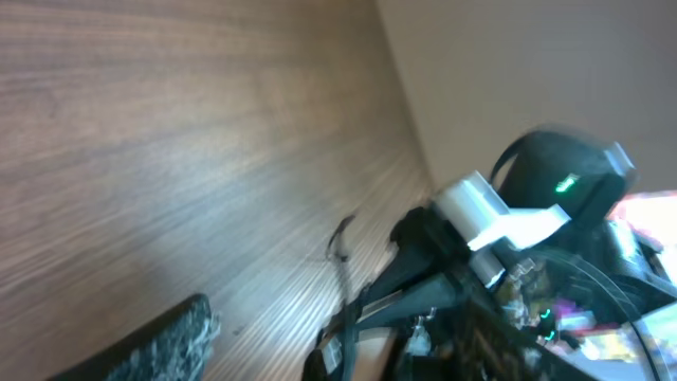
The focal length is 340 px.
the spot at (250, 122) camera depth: 362 millimetres
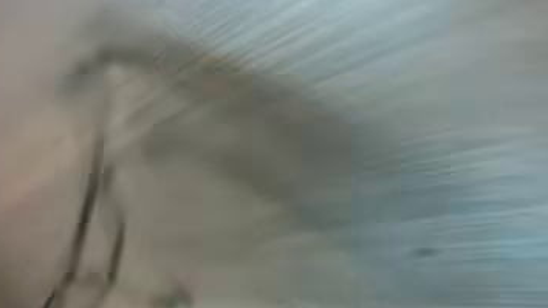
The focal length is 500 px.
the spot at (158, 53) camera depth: 223 millimetres
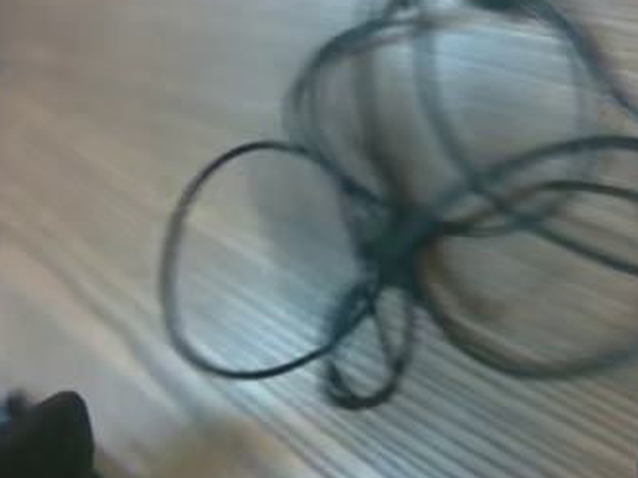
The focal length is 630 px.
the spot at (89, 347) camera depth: 471 millimetres
